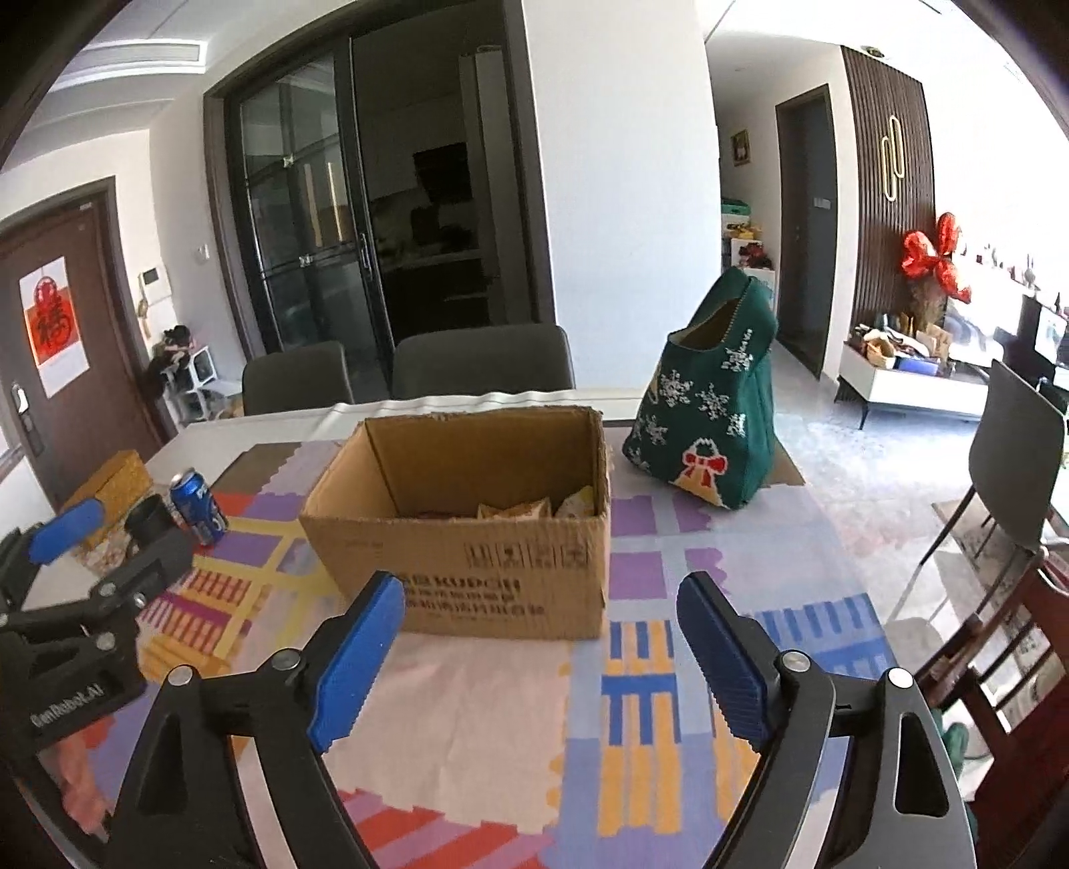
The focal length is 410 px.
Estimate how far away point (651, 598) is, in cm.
36.3
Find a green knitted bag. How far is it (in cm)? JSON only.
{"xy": [709, 408], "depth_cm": 40.2}
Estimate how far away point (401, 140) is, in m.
2.381
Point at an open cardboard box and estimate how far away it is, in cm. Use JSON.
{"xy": [468, 569], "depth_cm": 28.0}
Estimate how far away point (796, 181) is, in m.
2.284
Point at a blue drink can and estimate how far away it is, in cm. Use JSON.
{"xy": [199, 507], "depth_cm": 43.4}
